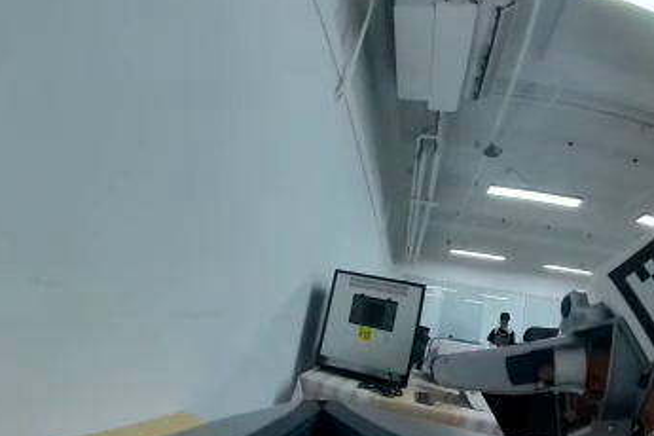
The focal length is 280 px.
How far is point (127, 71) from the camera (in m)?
0.366
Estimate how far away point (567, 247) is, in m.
4.151
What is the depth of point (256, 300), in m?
0.891
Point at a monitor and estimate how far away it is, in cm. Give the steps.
Pixel: (372, 317)
Edge pixels: (324, 317), (413, 335)
Apparent span = √((413 − 324)² + (335 − 317)²) = 91 px
Real span ≈ 40.1 cm
Depth = focal length × real span / apparent span = 280 × 40.1 / 91 = 123.4 cm
